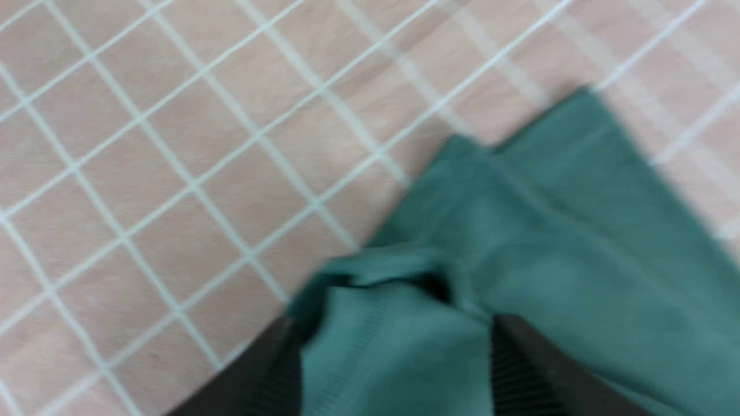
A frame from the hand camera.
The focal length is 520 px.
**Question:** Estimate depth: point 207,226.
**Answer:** 251 millimeters.

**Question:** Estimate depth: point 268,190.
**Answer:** 253 millimeters.

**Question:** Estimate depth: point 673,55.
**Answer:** 258 millimeters.

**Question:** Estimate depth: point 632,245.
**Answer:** 230 millimeters.

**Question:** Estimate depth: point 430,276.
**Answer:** 226 millimeters.

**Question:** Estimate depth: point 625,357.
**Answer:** 219 millimeters.

